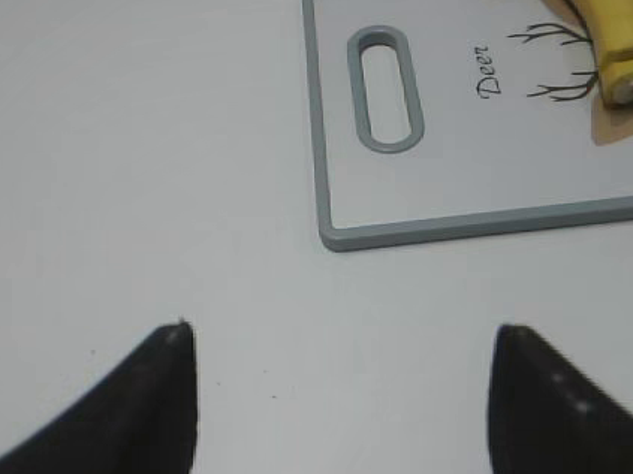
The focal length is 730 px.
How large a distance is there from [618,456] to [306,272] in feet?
1.050

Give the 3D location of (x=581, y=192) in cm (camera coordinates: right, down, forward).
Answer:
(14.4, -2.4, 39.7)

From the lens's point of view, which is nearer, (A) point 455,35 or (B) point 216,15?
(A) point 455,35

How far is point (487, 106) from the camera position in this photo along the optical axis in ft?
1.445

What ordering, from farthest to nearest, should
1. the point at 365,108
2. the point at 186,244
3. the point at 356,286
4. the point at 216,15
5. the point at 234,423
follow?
the point at 216,15, the point at 365,108, the point at 186,244, the point at 356,286, the point at 234,423

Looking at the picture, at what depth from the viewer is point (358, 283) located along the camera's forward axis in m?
0.391

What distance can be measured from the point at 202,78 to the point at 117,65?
0.066m

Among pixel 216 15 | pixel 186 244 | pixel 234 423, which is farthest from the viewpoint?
pixel 216 15

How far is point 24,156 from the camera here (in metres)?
0.474

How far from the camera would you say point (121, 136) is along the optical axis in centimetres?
47.2

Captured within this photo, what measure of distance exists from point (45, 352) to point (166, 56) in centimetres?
22.4

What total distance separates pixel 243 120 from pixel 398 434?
0.222m

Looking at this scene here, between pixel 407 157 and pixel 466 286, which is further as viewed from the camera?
pixel 407 157

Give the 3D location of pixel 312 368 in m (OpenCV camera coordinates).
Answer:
(-0.002, 0.065, 0.368)

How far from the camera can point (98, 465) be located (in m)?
0.080

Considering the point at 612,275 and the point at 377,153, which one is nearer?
the point at 612,275

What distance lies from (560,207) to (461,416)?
126mm

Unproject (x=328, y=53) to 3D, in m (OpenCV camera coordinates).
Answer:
(0.008, -0.124, 0.486)

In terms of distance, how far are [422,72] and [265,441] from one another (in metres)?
0.248

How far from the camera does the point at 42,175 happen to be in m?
0.463

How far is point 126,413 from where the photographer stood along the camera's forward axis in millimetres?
91

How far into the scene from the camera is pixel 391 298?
38.3 centimetres

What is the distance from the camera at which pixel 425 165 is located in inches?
16.59
